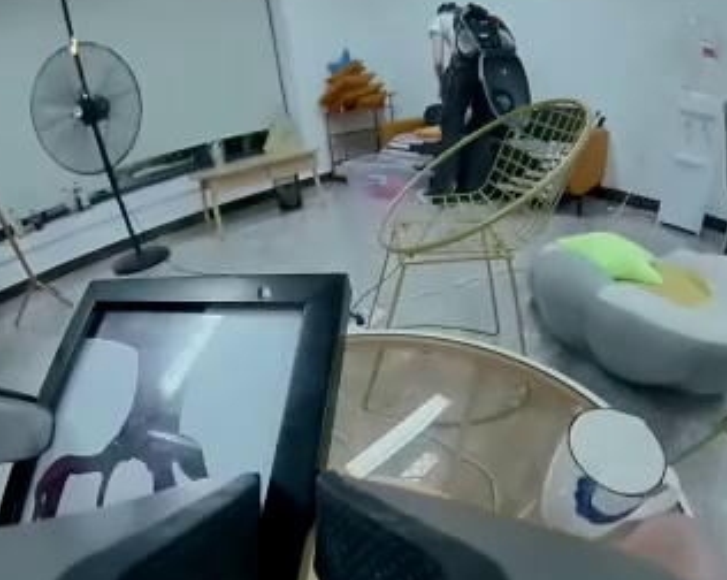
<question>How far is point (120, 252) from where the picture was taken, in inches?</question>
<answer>~84.9in.</answer>
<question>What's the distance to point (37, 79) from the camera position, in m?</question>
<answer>~1.175m.</answer>
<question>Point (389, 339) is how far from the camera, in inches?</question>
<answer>~18.7in.</answer>
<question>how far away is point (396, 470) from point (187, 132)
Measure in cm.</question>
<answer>~282.4cm.</answer>
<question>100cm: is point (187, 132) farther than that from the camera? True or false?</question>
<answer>True.</answer>
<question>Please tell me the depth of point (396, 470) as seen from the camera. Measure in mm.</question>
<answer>~503mm.</answer>
